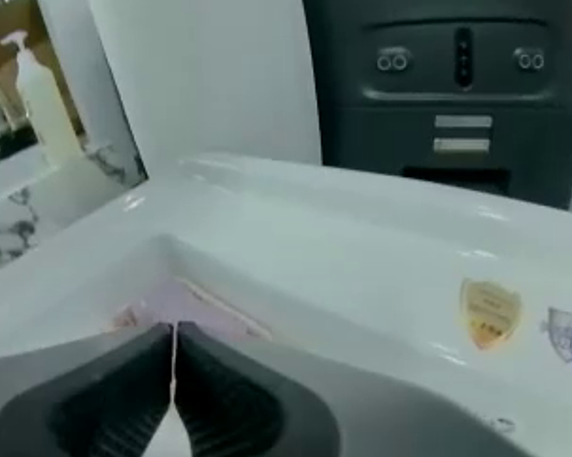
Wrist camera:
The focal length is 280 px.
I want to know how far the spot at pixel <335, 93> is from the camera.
20.1 inches
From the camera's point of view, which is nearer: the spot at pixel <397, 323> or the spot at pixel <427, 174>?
the spot at pixel <397, 323>
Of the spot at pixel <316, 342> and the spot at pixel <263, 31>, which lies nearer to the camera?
the spot at pixel <316, 342>
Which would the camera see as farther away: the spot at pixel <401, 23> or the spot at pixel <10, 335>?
the spot at pixel <401, 23>
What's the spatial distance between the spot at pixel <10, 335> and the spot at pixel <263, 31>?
16.7 inches
